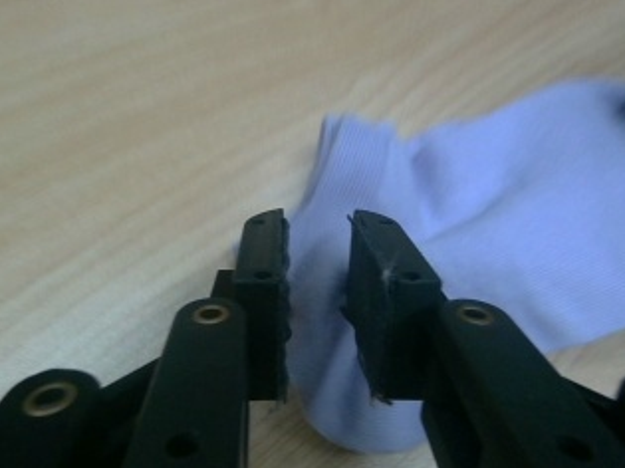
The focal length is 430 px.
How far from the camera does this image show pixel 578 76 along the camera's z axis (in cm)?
19.8

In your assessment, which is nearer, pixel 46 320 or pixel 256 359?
pixel 256 359

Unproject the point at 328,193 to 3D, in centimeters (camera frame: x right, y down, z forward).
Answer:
(0.4, -1.2, 12.9)

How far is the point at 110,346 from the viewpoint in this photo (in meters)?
0.120

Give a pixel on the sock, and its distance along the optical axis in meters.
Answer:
(532, 234), 0.117 meters

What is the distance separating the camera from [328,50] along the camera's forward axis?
0.192 meters

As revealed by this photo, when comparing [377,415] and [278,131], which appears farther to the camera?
[278,131]

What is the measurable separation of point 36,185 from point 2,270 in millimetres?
33

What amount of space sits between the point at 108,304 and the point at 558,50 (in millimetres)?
220

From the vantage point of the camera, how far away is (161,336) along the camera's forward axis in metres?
0.123

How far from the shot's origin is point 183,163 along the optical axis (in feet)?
0.504

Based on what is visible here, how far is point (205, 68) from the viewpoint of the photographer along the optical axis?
0.588ft

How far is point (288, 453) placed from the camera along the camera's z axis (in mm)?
111

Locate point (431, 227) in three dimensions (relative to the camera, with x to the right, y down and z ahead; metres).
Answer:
(0.035, -0.002, 0.129)

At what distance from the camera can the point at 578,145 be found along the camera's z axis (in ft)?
0.502

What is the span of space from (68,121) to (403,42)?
14.8 centimetres

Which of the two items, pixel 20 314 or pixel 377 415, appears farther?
pixel 20 314

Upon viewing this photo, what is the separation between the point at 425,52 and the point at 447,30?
2.1 centimetres
